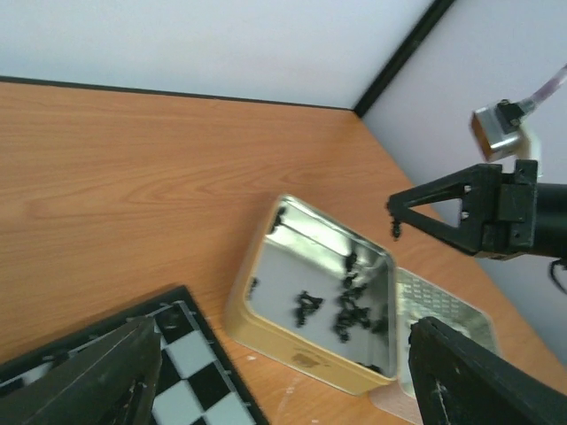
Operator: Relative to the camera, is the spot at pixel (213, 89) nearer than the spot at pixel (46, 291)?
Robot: No
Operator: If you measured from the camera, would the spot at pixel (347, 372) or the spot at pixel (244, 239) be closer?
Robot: The spot at pixel (347, 372)
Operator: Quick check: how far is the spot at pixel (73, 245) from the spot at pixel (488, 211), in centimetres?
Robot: 36.5cm
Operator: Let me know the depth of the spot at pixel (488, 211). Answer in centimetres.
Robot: 25.3cm
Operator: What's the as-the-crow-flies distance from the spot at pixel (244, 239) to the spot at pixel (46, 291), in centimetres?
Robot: 21.5cm
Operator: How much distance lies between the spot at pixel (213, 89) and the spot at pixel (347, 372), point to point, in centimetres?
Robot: 52.2cm
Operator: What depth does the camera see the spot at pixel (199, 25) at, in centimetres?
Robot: 52.3cm
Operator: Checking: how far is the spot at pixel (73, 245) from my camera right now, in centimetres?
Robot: 33.3cm
